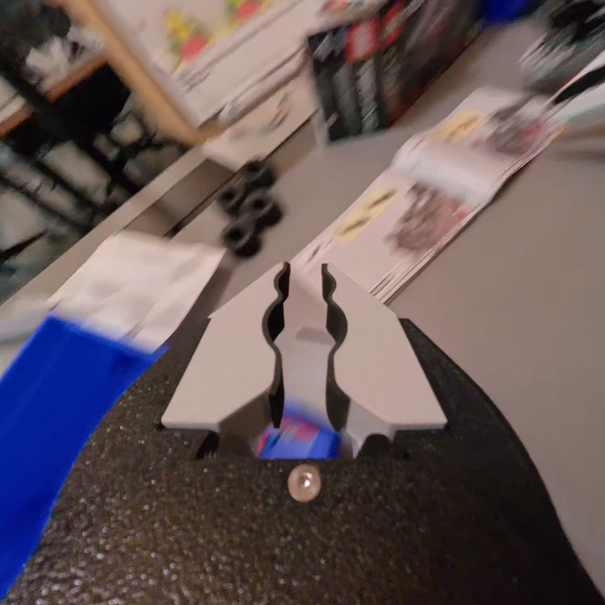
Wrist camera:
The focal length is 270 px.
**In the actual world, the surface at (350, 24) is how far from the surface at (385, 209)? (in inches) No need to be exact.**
~8 in

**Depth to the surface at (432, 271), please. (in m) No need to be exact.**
~0.28 m

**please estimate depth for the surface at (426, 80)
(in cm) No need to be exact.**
~40 cm

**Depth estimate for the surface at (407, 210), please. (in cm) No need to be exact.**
~32 cm

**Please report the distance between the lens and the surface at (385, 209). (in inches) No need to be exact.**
~13 in

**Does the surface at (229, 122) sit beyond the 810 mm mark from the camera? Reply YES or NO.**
NO

